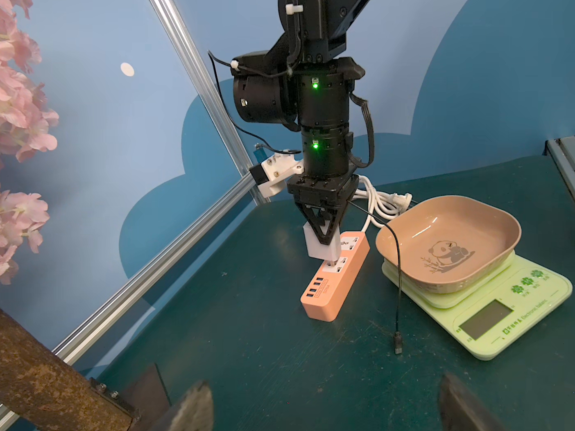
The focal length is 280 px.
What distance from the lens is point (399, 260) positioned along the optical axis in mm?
322

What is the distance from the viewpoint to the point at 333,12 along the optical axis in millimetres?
232

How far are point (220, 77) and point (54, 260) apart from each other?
1.624 feet

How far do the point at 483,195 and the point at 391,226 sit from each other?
0.683 feet

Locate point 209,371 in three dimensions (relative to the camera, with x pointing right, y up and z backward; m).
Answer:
(-0.104, -0.203, -0.393)

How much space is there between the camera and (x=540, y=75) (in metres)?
0.422

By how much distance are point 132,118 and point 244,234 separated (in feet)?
1.039

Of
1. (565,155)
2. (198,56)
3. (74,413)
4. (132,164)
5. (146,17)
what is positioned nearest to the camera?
(74,413)

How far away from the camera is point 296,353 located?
35.0cm

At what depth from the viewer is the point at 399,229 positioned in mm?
363

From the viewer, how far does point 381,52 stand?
20.17 inches

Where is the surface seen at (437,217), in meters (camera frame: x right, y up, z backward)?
(0.213, -0.004, -0.364)

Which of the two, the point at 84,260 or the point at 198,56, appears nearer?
the point at 84,260

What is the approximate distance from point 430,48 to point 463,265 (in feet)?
1.255

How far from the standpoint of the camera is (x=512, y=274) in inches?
10.99

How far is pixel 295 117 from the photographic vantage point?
0.320 metres

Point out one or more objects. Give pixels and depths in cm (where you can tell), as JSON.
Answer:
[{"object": "black cable", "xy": [398, 282]}, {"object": "scale", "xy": [522, 299], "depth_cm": 25.3}, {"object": "white charger", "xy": [320, 250], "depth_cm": 39.4}, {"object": "green tabletop", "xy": [275, 363], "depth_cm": 35.4}, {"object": "orange power strip", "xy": [318, 303], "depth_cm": 36.1}]

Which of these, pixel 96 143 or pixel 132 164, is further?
pixel 132 164
